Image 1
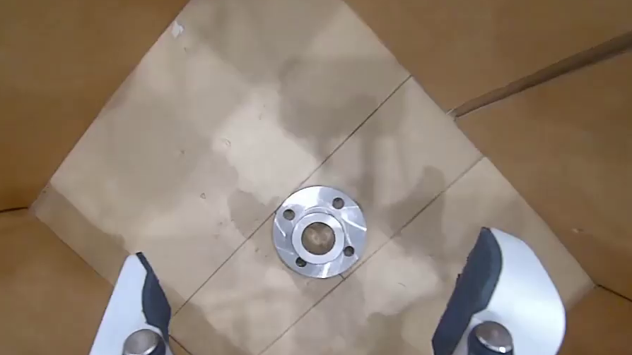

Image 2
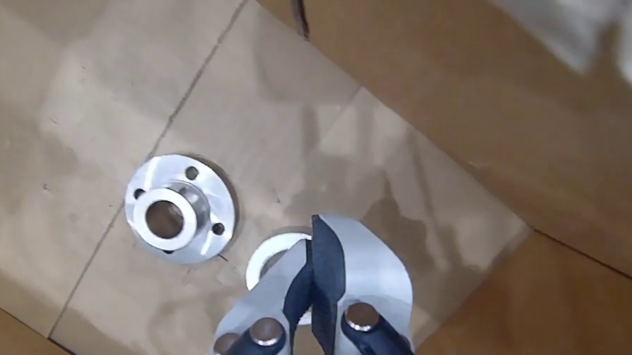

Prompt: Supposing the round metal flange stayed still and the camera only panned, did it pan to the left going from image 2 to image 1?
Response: yes

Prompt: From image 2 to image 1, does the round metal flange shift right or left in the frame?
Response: right

